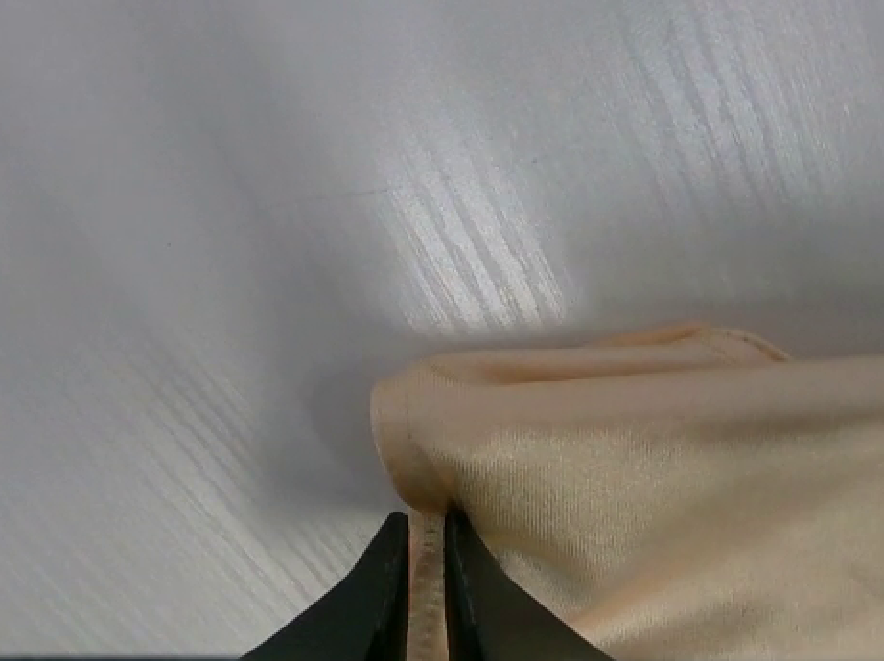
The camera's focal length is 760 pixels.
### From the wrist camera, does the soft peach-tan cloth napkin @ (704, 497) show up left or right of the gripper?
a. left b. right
b

